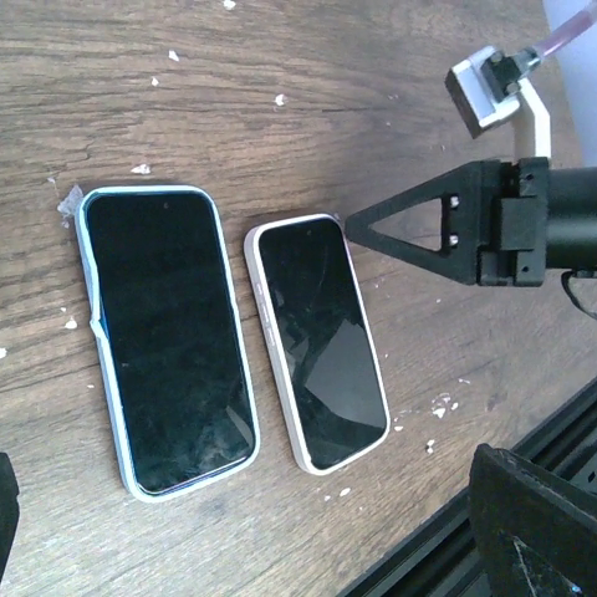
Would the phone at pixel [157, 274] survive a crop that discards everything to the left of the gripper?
no
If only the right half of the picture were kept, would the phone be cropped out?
yes
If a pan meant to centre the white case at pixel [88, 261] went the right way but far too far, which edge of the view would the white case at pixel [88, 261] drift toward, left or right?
right
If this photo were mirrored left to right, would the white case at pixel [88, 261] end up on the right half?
yes
